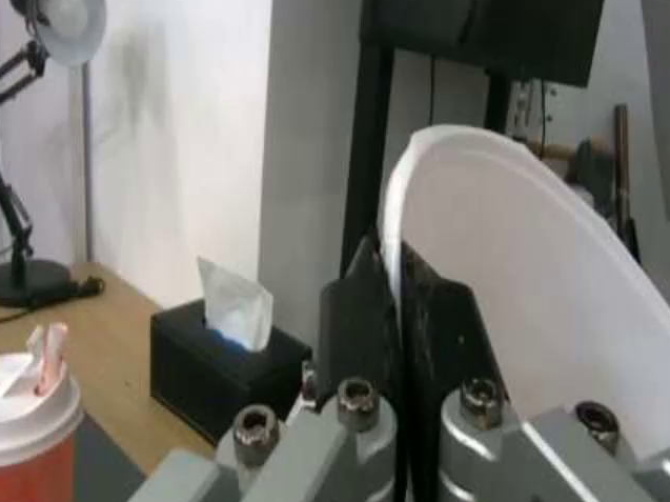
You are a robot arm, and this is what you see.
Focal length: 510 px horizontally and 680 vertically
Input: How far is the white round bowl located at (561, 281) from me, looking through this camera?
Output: 8.6 in
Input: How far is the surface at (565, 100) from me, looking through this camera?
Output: 92.9 in
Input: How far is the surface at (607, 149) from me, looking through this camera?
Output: 87.1 in
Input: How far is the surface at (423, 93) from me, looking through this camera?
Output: 39.6 in
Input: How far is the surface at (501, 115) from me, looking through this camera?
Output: 46.3 in
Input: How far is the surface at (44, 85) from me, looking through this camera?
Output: 44.5 in
